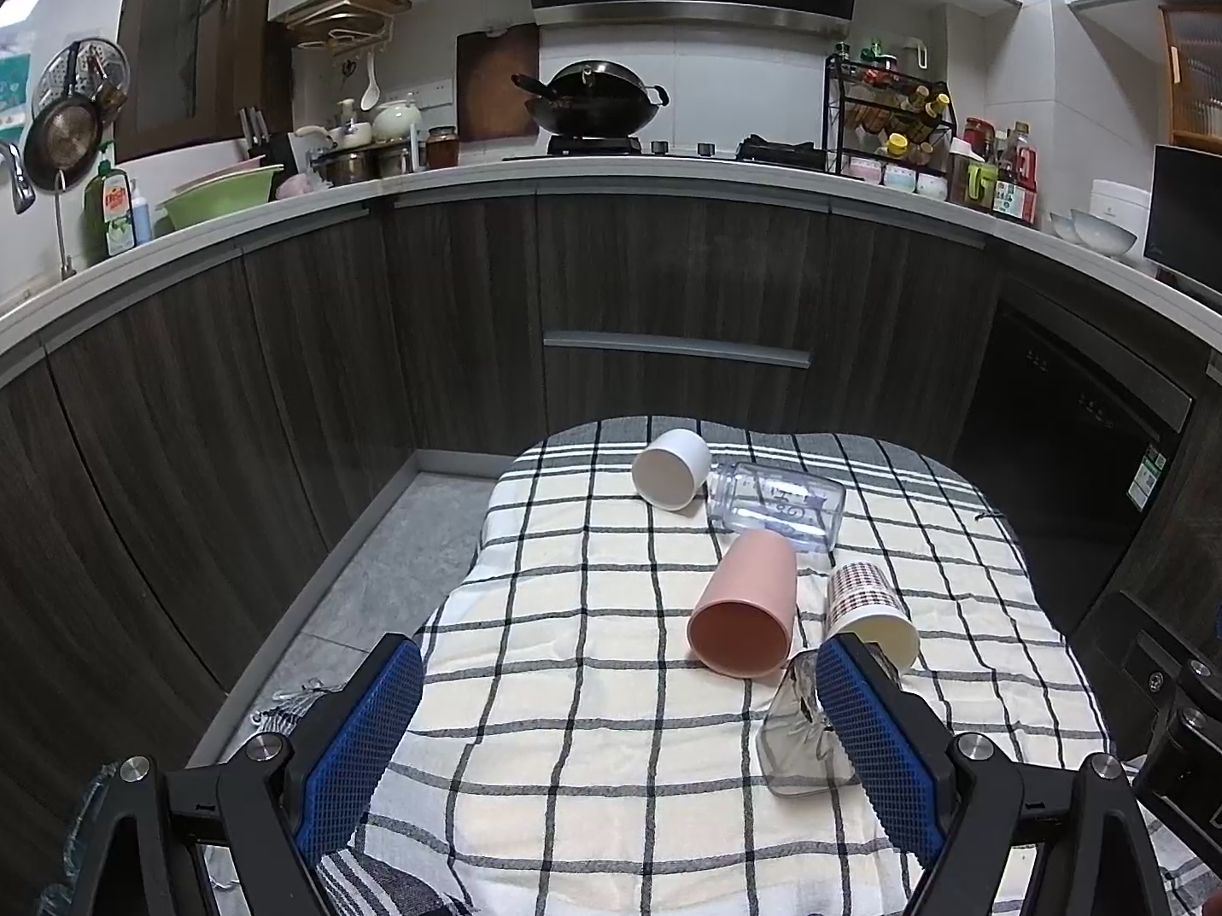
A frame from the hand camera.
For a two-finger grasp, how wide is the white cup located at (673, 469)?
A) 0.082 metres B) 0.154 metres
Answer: A
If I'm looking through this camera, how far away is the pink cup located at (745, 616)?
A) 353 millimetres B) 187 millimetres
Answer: A
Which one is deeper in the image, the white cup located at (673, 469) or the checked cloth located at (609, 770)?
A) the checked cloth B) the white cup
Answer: B
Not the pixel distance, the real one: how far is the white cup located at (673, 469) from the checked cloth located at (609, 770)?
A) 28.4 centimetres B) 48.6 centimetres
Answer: A
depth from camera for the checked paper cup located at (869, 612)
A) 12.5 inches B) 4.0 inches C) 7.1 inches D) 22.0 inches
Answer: A
